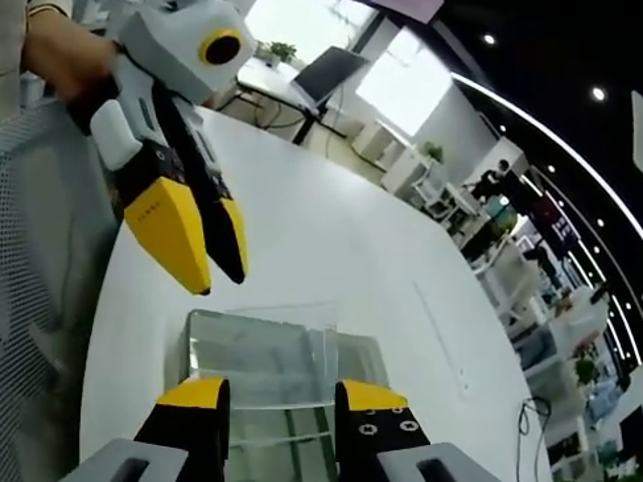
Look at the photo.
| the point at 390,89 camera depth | 180.5 inches |
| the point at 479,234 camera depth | 145.8 inches |
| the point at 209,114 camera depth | 24.6 inches |
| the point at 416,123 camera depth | 198.6 inches |
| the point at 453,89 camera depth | 183.3 inches |
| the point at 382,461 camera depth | 2.1 inches |
